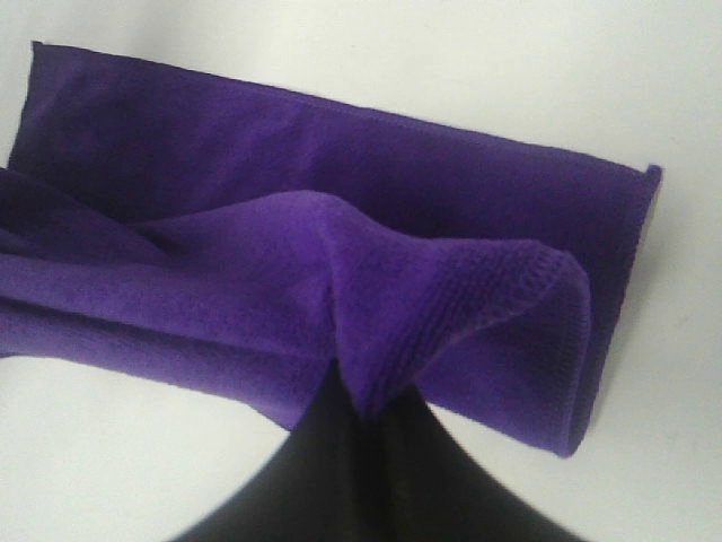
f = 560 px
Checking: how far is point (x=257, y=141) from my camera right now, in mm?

251 millimeters

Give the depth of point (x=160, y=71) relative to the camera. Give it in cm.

27.5 centimeters

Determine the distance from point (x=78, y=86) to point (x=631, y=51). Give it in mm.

254 millimeters

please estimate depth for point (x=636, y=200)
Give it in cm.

19.8 centimeters

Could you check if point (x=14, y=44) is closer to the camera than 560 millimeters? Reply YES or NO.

YES

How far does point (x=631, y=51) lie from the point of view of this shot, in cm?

20.4 centimeters

